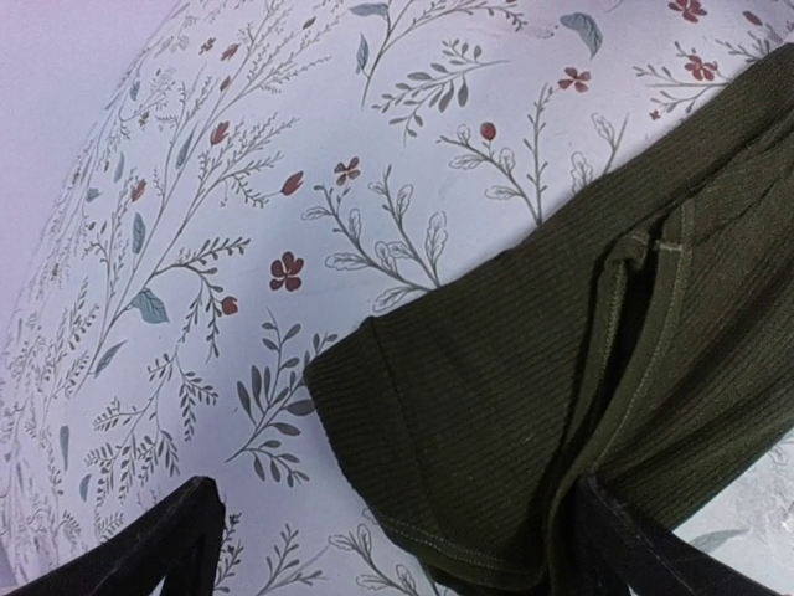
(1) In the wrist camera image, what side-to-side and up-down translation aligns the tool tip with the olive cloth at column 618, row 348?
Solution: right: 5.7 cm; up: 3.2 cm
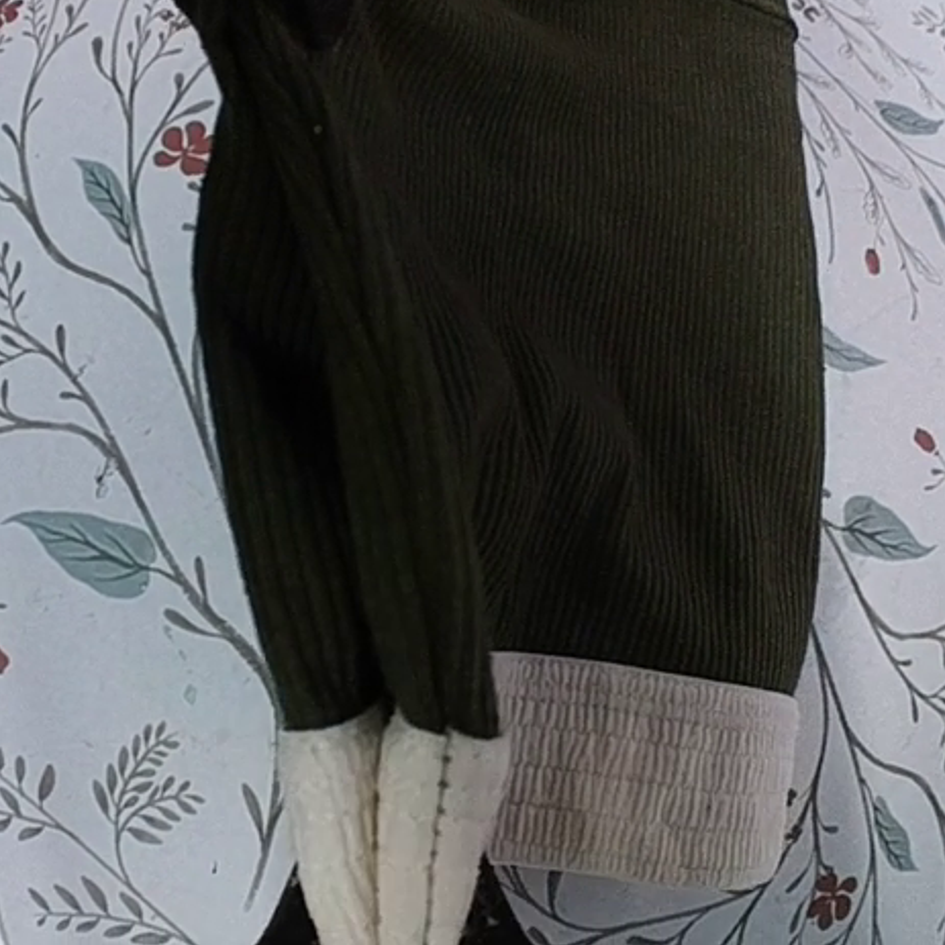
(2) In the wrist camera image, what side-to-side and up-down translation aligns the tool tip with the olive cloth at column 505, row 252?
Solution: right: 2.3 cm; up: 6.7 cm
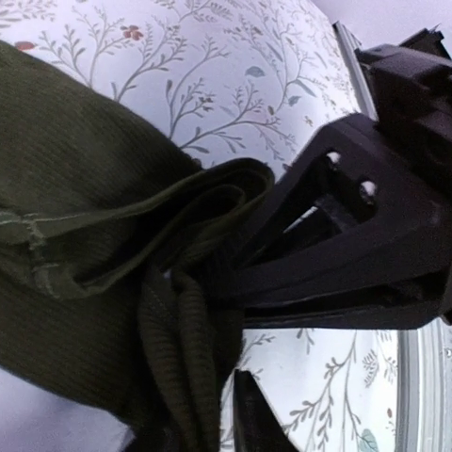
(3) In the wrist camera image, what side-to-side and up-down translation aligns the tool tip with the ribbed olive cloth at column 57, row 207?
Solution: left: 4.4 cm; up: 5.4 cm
